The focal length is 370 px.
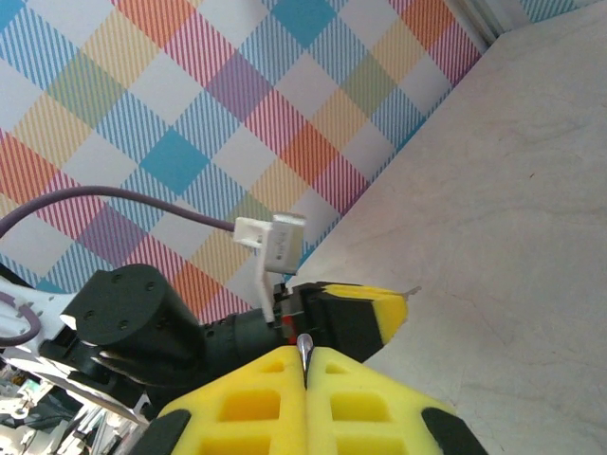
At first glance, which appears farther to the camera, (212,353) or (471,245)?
(471,245)

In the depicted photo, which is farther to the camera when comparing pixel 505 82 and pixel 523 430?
pixel 505 82

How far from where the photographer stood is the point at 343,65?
0.69m

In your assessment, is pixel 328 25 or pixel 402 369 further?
pixel 328 25

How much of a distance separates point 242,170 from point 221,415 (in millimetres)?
645

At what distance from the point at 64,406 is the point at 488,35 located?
152.6 centimetres

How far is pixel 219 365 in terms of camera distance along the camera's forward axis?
0.851 feet

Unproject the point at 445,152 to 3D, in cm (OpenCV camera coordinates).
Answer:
(23.0, -12.0, 58.3)

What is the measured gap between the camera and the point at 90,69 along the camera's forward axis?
591mm

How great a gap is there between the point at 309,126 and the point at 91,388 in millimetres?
557

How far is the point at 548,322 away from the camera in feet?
0.98

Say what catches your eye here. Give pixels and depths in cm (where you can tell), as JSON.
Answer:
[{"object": "white plastic plug", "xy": [274, 242], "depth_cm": 25.9}, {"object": "purple cable", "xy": [114, 191]}]

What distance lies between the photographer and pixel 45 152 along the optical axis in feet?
1.97

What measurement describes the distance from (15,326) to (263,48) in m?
0.55

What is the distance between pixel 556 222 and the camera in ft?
1.15

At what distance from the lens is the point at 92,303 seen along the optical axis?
0.740 ft

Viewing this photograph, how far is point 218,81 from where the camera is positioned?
2.110 feet

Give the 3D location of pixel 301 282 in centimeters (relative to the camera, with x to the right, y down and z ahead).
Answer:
(0.4, 9.6, 67.2)
